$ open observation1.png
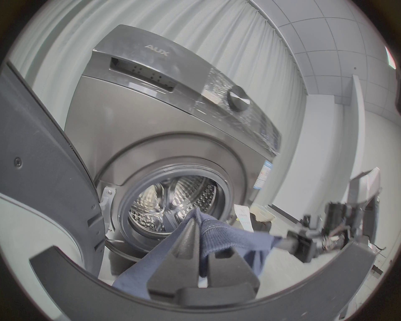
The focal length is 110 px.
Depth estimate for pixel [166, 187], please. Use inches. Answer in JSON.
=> {"estimate_in": 21.1}
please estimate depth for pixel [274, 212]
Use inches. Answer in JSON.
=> {"estimate_in": 74.3}
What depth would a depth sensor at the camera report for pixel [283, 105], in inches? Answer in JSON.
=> {"estimate_in": 49.1}
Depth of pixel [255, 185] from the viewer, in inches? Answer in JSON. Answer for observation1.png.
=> {"estimate_in": 14.8}
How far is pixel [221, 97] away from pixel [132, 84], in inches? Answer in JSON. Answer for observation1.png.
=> {"estimate_in": 6.6}
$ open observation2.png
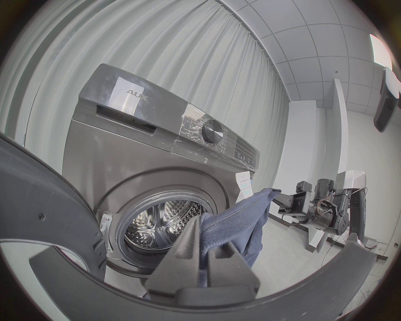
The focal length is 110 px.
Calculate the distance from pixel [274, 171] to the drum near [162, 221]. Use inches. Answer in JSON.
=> {"estimate_in": 89.2}
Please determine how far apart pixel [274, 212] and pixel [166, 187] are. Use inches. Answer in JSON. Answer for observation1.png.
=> {"estimate_in": 94.7}
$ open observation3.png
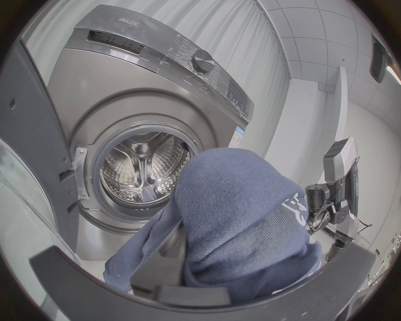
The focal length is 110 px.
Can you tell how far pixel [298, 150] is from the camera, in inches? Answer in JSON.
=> {"estimate_in": 69.0}
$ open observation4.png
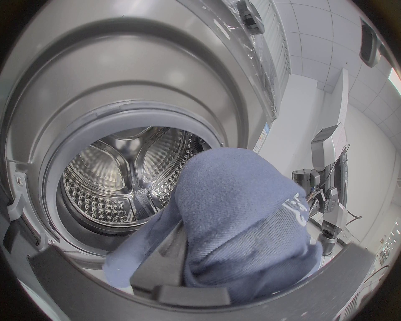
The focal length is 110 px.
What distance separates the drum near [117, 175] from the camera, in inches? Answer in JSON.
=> {"estimate_in": 14.5}
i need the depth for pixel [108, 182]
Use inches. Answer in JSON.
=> {"estimate_in": 13.6}
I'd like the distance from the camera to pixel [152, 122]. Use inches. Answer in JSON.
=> {"estimate_in": 3.7}
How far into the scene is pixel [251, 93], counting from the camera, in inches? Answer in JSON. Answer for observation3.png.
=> {"estimate_in": 46.0}
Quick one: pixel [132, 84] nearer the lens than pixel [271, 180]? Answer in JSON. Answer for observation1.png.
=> {"estimate": true}
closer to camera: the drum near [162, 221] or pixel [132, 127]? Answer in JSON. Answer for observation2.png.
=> {"estimate": "pixel [132, 127]"}
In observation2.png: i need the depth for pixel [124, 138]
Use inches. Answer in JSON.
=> {"estimate_in": 7.0}
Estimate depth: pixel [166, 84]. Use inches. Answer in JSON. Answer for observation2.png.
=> {"estimate_in": 26.7}
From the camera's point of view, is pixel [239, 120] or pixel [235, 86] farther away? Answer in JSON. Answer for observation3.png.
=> {"estimate": "pixel [239, 120]"}
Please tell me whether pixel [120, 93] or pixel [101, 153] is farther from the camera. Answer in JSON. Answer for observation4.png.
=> {"estimate": "pixel [101, 153]"}
